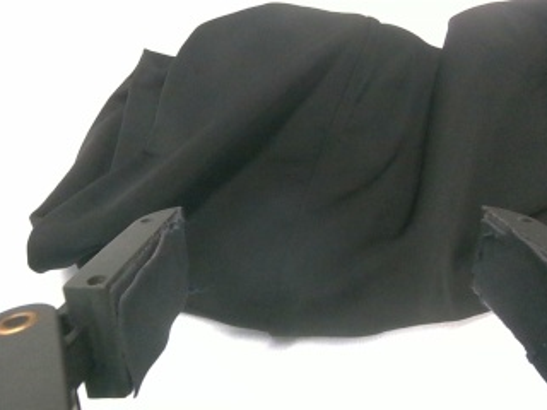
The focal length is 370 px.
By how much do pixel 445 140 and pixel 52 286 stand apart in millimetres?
202

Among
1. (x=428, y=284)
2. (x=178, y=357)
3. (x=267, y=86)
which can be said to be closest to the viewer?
(x=178, y=357)

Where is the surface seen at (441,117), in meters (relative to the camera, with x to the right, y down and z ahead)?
(0.098, -0.051, 0.211)

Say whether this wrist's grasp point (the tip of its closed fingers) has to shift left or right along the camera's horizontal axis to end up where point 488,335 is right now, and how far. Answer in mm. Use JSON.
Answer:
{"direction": "right", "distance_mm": 71}

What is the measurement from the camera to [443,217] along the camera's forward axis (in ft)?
0.585

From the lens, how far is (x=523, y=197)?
19.1 centimetres

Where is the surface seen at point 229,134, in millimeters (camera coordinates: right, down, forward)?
(-21, -34, 179)

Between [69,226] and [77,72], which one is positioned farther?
[77,72]

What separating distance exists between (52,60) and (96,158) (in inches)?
3.24

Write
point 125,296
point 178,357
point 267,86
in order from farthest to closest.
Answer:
1. point 267,86
2. point 178,357
3. point 125,296

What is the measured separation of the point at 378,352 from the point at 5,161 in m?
0.188

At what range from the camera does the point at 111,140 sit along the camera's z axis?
0.618 ft

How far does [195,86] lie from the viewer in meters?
0.201

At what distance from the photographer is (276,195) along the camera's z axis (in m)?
0.181

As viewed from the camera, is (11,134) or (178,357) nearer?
(178,357)

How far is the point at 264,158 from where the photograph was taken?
0.188 m

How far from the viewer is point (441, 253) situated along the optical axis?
167 mm

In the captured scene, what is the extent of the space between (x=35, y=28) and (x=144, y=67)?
0.081 meters

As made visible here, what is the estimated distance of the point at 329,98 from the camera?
0.657 feet

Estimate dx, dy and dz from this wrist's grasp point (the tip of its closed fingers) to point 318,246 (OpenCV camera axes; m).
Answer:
(0.005, 0.012, 0.055)

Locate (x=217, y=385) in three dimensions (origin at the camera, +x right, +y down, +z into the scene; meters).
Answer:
(-0.020, 0.064, 0.133)

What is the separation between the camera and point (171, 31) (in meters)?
0.238

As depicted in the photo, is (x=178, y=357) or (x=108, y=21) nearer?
(x=178, y=357)

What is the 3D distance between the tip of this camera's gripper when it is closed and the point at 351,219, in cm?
6.7

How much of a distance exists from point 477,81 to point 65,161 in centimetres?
23.7

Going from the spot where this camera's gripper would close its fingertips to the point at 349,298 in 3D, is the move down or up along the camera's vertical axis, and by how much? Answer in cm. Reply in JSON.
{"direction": "down", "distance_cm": 3.2}

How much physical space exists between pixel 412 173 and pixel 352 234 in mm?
53
